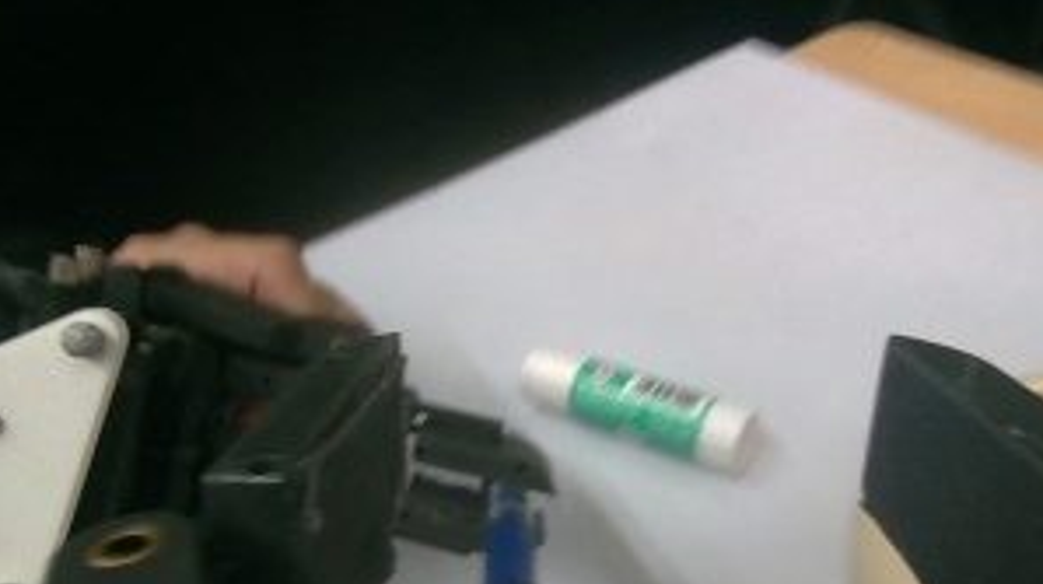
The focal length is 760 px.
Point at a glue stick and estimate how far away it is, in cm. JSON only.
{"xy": [659, 410], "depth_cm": 28.6}
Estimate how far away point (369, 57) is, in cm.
89.4
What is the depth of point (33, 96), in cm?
71.8
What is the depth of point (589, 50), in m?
1.099
